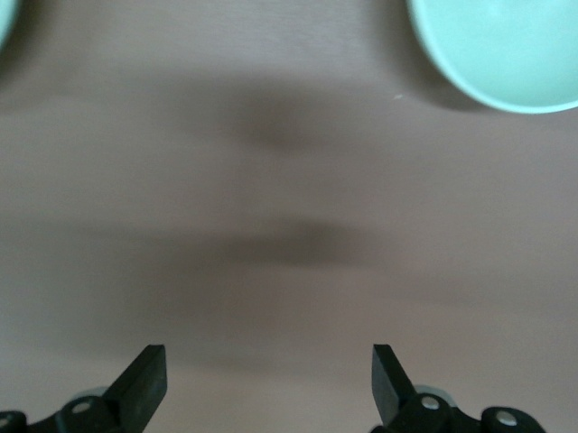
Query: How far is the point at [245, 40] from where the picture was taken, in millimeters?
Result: The point at [245, 40] appears at a camera distance of 202 mm.
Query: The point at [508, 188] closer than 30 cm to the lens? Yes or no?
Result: Yes
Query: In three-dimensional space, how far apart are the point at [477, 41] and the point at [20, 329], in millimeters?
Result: Going straight from the point at [477, 41] to the point at [20, 329] covers 389 mm.
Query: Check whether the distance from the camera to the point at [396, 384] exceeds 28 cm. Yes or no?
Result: No
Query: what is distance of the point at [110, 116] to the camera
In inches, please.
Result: In this image, the depth of the point at [110, 116] is roughly 8.6 in.
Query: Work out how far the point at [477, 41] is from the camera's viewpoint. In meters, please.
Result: The z-distance from the camera to the point at [477, 41] is 0.194 m.
